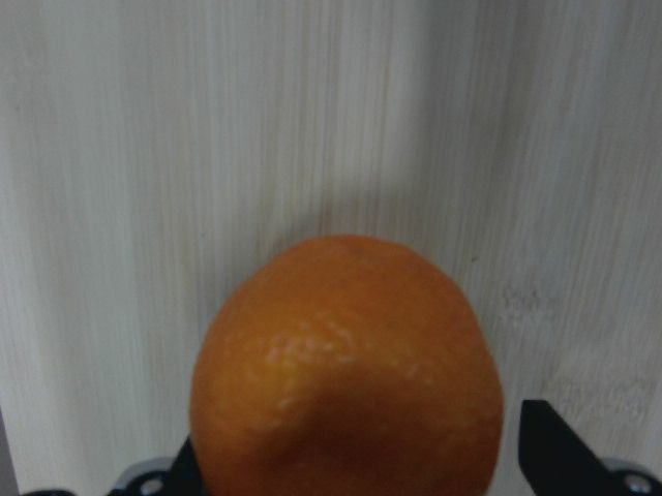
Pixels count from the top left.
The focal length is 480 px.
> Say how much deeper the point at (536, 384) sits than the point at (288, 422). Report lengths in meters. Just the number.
0.062
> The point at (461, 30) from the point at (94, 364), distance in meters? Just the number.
0.159
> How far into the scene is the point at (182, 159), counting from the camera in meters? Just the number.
0.143
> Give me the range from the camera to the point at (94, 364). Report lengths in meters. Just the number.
0.166
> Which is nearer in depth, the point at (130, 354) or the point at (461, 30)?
point at (461, 30)
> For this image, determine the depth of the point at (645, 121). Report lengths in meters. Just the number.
0.136
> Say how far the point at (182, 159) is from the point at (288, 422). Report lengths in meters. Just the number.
0.084
